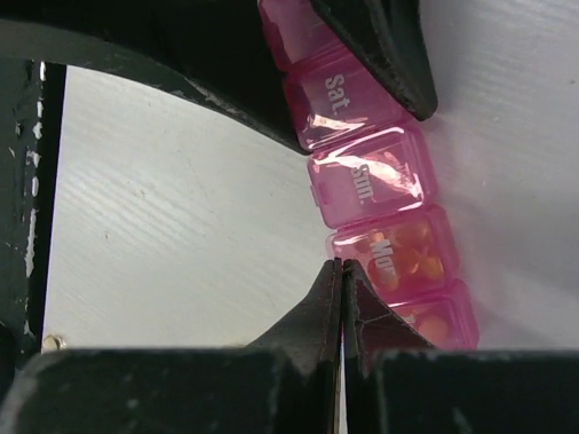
Planning a pinch grasp on the pink pill box @ [378, 175]: how wide is it?

approximately 1.1 inches

Next: overall length of the pink pill box @ [378, 175].

approximately 1.6 inches

